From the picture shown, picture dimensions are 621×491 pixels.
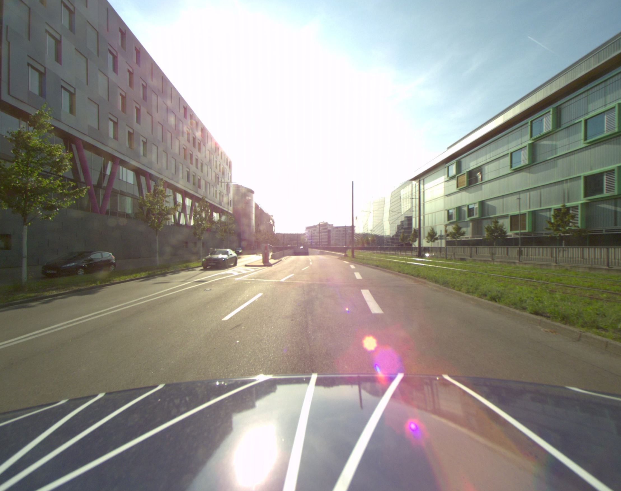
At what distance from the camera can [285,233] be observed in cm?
5079

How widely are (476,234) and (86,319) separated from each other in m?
61.8

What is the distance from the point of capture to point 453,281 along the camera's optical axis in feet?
26.8

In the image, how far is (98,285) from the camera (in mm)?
11121

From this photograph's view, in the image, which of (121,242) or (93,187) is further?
(121,242)

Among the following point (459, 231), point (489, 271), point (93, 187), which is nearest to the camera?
point (489, 271)

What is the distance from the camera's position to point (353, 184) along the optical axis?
30.6m

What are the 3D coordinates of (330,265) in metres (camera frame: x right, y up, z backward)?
(1.44, -1.38, -17.62)

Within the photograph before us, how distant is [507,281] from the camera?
9.58 metres

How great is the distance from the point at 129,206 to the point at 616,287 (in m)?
42.5

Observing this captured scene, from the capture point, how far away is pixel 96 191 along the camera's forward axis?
27.6 meters

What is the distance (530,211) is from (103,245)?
191ft

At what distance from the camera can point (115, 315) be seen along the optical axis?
6.55 m

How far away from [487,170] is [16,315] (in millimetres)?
62930

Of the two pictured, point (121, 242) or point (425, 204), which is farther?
point (425, 204)

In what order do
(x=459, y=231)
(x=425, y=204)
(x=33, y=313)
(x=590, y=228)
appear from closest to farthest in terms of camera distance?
(x=33, y=313), (x=590, y=228), (x=459, y=231), (x=425, y=204)

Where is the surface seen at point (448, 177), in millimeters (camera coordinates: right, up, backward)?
(34661, 16879, -63089)

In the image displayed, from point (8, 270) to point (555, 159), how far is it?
6064cm

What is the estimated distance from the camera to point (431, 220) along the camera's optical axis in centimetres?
7135

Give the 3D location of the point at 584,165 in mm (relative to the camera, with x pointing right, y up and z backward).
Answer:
(35840, 10363, -32633)

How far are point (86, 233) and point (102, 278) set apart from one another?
15917 millimetres

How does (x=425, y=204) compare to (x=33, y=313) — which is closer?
(x=33, y=313)

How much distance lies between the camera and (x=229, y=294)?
898 centimetres
